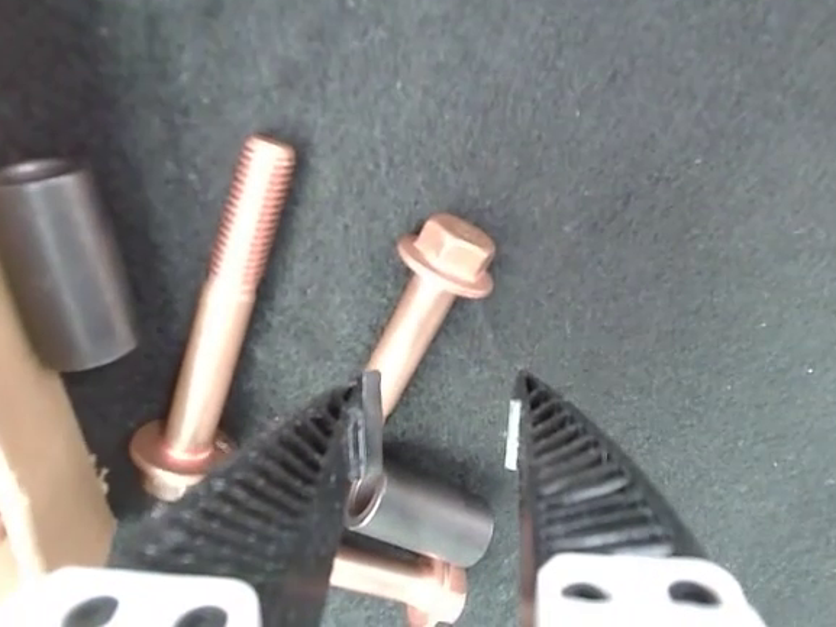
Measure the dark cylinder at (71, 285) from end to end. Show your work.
Physical size ≈ 3.8 cm
Edges: (25, 162), (101, 364)
Size in the image = √((101 − 25)² + (364 − 162)²) = 216 px
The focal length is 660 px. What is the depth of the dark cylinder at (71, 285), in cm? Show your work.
Depth = focal length × physical size ÷ size in the image = 660 × 3.8 ÷ 216 = 11.6 cm
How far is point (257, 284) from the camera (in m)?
0.14
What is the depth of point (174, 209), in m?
0.13
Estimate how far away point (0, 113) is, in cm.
11.4
